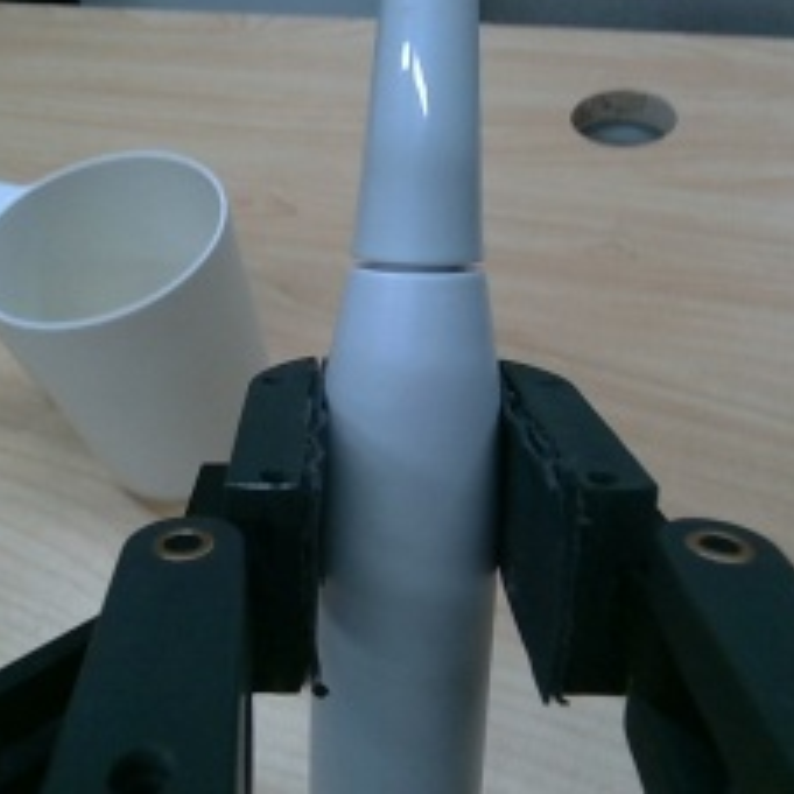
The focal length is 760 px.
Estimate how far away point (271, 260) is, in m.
0.347
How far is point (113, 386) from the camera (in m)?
0.217
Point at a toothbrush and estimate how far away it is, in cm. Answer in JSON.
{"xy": [403, 410], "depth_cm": 8.7}
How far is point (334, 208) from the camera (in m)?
0.365
